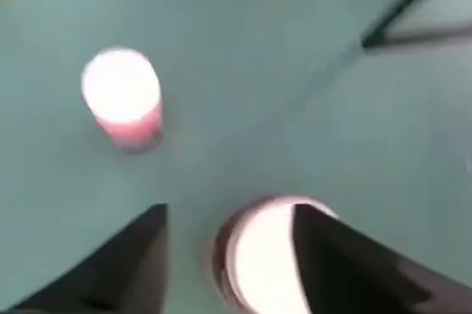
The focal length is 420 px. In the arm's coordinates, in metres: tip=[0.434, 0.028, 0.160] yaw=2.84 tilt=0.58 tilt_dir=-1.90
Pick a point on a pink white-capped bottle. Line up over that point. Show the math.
Pink white-capped bottle: pixel (124, 95)
Spot straight below the gripper: (212, 242)
Gap right in the picture ≈ -0.047 m
Gap up in the picture ≈ 0.070 m
Picture right, in the arm's axes = (cos(yaw), sin(yaw)) = (cos(2.84), sin(2.84)) = (-0.955, 0.297)
Picture up, in the arm's axes = (-sin(yaw), cos(yaw)) = (-0.297, -0.955)
Move = gap right * picture right + gap up * picture up = -0.047 * (-0.955, 0.297) + 0.070 * (-0.297, -0.955) = (0.024, -0.081) m
Target = tip + move = (0.434, 0.028) + (0.024, -0.081) = (0.458, -0.053) m
Distance to move = sqrt(0.024^2 + (-0.081)^2) = 0.084 m
Lined up before the move (within 0.02 m)? 0.084 >= 0.02, so no
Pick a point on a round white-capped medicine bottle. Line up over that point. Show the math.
Round white-capped medicine bottle: pixel (266, 263)
Spot straight below the gripper: (212, 242)
Gap right in the picture ≈ 0.016 m
Gap up in the picture ≈ -0.011 m
Picture right, in the arm's axes = (cos(yaw), sin(yaw)) = (cos(2.84), sin(2.84)) = (-0.955, 0.297)
Picture up, in the arm's axes = (-sin(yaw), cos(yaw)) = (-0.297, -0.955)
Move = gap right * picture right + gap up * picture up = 0.016 * (-0.955, 0.297) + (-0.011) * (-0.297, -0.955) = (-0.012, 0.015) m
Target = tip + move = (0.434, 0.028) + (-0.012, 0.015) = (0.422, 0.043) m
Distance to move = sqrt((-0.012)^2 + 0.015^2) = 0.019 m
Lined up before the move (within 0.02 m)? 0.019 < 0.02, so yes
